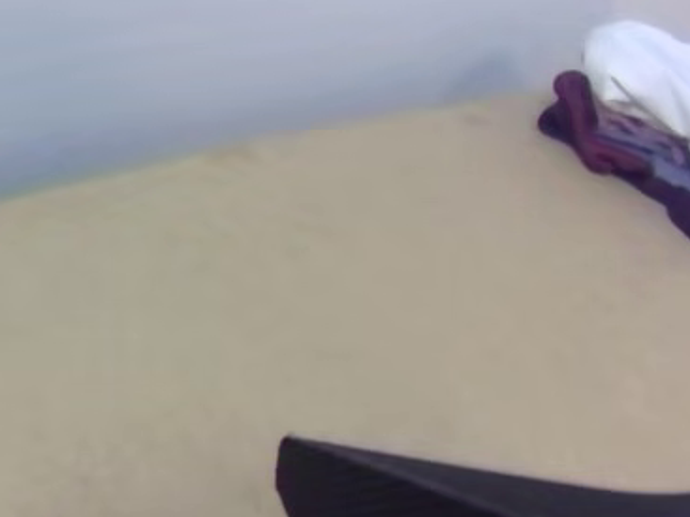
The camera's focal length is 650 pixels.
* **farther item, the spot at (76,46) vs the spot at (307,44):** The spot at (307,44)
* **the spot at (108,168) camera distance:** 54.4 cm
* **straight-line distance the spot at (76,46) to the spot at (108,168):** 11.9 cm
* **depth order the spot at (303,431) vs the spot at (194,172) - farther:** The spot at (194,172)
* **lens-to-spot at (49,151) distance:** 49.7 cm
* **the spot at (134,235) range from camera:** 44.2 cm
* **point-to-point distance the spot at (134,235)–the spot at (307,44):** 30.6 cm
